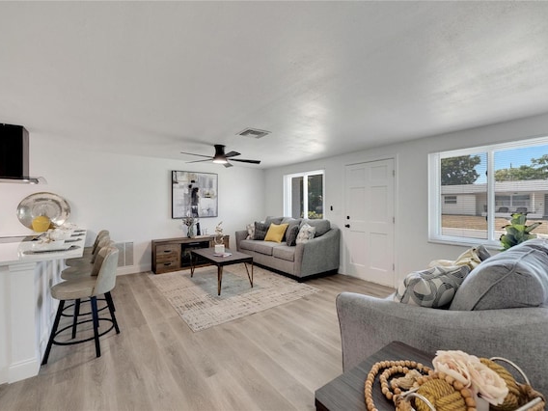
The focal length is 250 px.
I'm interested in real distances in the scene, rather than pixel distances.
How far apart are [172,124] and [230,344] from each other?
252cm

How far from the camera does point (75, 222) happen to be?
4411 mm

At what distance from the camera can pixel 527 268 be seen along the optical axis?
1.19 m

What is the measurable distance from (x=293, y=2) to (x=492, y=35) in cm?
116

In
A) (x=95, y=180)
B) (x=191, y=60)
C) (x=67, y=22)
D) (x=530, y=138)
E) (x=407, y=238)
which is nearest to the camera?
(x=67, y=22)

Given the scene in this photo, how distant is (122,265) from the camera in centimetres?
479

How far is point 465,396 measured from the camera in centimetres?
65

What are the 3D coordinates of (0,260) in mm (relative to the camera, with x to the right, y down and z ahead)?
(-2058, 410, 1961)

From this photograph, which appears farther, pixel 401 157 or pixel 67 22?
pixel 401 157

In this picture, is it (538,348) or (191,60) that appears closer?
(538,348)

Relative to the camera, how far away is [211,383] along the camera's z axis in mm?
1883

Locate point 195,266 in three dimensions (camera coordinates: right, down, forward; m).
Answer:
(-1.60, 1.25, 5.24)

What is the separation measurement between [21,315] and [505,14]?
3670 mm

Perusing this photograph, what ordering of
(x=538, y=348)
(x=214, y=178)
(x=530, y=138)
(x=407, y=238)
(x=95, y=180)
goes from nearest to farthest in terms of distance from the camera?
(x=538, y=348), (x=530, y=138), (x=407, y=238), (x=95, y=180), (x=214, y=178)

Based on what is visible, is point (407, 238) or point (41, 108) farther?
point (407, 238)

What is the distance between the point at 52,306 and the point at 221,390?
226 cm

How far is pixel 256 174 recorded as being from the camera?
675cm

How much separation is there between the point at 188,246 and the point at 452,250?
460cm

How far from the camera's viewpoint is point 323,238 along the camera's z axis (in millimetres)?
4613

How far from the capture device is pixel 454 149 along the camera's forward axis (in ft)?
10.8

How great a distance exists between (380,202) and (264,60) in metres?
3.23

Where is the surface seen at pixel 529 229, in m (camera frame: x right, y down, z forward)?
(2.43, 0.22, 2.35)

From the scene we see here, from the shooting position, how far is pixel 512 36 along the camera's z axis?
141 cm
